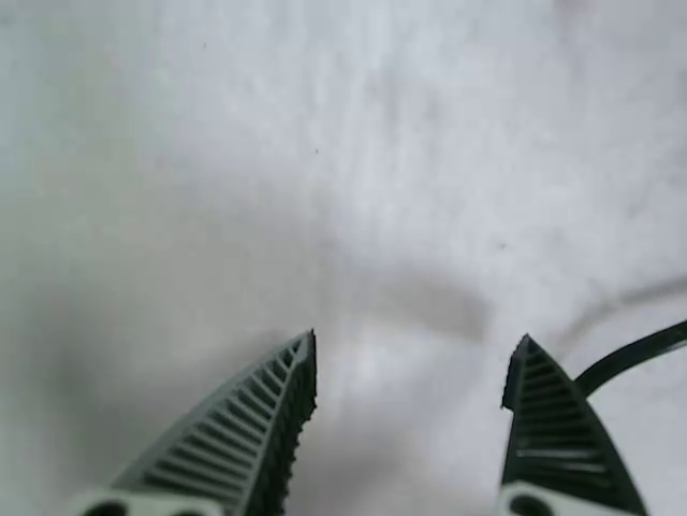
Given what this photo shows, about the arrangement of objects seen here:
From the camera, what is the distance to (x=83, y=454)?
150 millimetres

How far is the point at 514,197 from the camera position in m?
0.12

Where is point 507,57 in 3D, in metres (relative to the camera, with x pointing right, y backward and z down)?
(0.038, -0.106, -0.042)

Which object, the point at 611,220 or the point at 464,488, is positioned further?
the point at 464,488

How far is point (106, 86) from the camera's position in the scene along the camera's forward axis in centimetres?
11.6

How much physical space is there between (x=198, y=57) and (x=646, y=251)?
0.11 metres

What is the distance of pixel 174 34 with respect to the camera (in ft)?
0.36

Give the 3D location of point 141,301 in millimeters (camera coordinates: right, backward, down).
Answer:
(-52, -132, 13)

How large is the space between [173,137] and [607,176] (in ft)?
0.33

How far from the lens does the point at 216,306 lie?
13.1 centimetres

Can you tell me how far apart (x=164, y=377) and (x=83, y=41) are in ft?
0.29

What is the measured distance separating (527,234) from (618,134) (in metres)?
0.03

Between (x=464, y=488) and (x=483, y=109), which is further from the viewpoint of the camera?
(x=464, y=488)

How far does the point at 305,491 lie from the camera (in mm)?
147

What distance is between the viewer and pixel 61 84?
0.12 meters

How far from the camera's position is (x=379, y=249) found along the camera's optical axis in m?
0.12

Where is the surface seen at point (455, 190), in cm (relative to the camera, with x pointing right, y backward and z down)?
(2.9, -11.6, -1.5)

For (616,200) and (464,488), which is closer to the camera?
(616,200)

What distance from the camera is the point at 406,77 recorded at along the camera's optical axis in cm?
10.9

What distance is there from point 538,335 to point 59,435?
5.57 inches
